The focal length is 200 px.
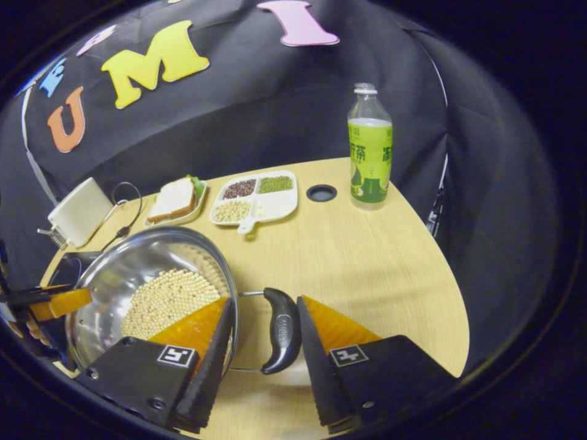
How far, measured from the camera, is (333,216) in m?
0.298

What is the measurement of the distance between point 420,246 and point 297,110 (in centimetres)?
48.7

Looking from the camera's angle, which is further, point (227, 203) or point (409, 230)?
point (227, 203)

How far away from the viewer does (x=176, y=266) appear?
0.720ft

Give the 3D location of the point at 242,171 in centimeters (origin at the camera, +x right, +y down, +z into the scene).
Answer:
(-15.9, -17.7, 59.6)

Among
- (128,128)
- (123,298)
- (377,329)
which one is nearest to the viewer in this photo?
(377,329)

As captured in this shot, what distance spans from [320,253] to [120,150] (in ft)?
2.453

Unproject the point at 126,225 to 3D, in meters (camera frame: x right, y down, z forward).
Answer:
(-0.450, 0.013, 0.394)

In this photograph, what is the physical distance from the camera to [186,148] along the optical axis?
1.689ft

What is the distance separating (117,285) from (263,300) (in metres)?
0.218

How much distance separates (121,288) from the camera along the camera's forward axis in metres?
0.187

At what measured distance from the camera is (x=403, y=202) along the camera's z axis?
0.292 m

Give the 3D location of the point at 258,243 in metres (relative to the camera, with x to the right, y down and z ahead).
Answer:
(-0.049, 0.038, 0.278)

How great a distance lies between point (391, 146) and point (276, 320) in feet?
0.844

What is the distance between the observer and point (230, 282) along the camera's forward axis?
0.148 meters

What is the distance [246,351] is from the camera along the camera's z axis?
154 mm

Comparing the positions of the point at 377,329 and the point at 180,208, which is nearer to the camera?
the point at 377,329

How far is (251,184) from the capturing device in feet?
1.317

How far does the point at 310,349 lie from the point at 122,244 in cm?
27.8

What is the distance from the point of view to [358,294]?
192 millimetres

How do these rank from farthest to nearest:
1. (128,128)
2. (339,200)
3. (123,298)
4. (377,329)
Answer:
(128,128), (339,200), (123,298), (377,329)

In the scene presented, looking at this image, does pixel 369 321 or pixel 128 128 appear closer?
pixel 369 321

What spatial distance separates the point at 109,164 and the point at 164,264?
2.127 feet
